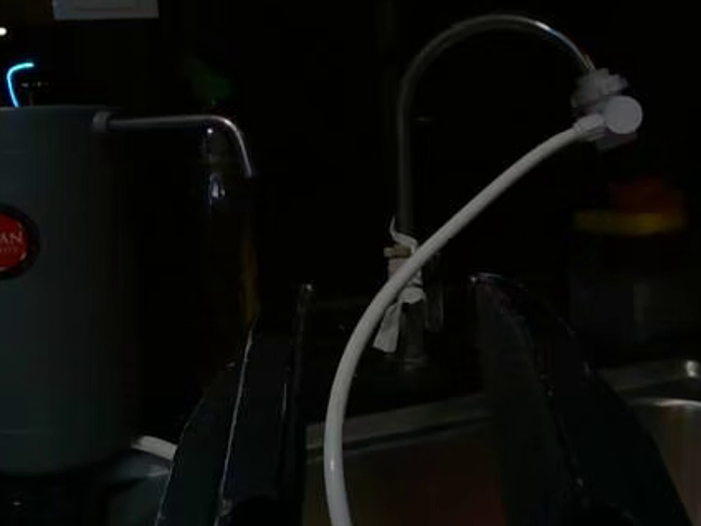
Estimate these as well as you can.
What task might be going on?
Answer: Possibly reaching toward the kitchen tap
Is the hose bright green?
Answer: No, the hose is white.
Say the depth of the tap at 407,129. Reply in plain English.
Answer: It's roughly 53.5 centimeters from the lens.
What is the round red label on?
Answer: The grey container on the left
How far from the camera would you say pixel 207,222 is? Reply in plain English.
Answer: About 50.3 centimeters.
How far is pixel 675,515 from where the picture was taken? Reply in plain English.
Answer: About 6.7 centimeters from the camera.
